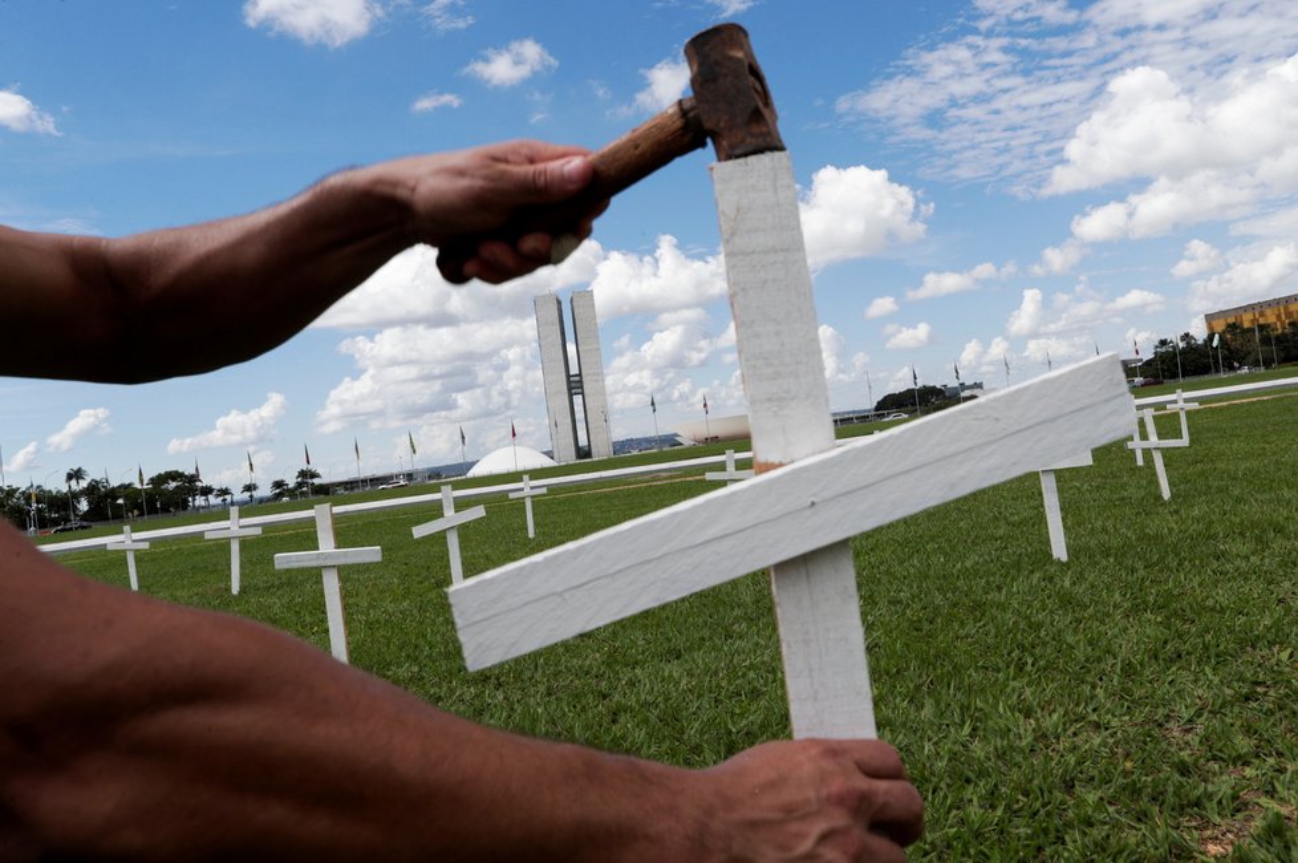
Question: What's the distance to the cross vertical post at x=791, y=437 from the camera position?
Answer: 827 mm

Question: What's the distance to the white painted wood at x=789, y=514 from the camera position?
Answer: 789 mm

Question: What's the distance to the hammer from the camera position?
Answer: 842 mm

